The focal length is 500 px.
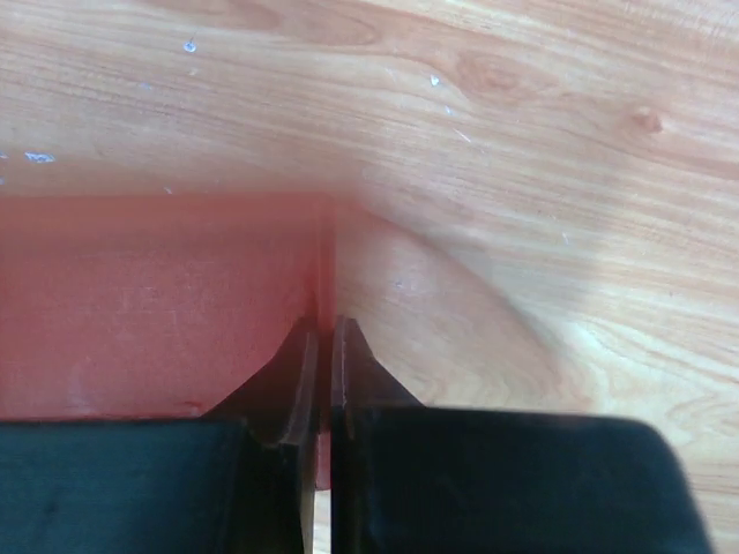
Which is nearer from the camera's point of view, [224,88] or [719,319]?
[224,88]

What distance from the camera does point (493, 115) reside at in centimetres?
14.6

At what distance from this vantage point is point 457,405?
0.164 m

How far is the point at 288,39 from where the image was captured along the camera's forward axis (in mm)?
135

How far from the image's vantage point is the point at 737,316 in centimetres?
16.8

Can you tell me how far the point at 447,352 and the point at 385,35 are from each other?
9.6cm

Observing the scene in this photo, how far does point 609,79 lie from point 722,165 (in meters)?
0.044

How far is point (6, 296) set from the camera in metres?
0.138

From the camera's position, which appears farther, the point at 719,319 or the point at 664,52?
the point at 719,319

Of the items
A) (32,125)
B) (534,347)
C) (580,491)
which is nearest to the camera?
(580,491)

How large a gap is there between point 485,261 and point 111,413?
4.95 inches

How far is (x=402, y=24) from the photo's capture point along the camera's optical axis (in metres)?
0.137

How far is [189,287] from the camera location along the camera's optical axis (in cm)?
14.4

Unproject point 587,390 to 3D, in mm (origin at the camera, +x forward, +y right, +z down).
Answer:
(168, 70, 37)

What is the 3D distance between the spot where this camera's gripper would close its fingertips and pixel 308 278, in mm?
17

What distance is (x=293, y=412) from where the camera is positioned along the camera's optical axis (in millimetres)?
80

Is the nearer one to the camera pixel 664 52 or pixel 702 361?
pixel 664 52

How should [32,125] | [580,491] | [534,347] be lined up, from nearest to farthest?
[580,491] < [32,125] < [534,347]

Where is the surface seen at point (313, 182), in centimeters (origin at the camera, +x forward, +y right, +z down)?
(14.4, -1.7, -2.7)

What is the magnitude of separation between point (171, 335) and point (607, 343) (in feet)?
0.451

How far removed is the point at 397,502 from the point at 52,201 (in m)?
0.144

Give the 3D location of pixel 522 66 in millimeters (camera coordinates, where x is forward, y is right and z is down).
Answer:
(144, 43, -60)

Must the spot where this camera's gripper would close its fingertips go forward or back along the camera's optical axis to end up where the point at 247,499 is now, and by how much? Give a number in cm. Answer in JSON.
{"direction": "back", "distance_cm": 10.6}

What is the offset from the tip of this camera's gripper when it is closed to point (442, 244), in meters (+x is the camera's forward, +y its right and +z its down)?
(0.004, 0.042, -0.027)

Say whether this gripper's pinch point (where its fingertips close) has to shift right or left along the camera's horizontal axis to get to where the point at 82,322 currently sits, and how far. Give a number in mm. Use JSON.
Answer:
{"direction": "left", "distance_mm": 66}

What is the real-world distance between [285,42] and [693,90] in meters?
0.118

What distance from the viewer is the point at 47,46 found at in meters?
0.127
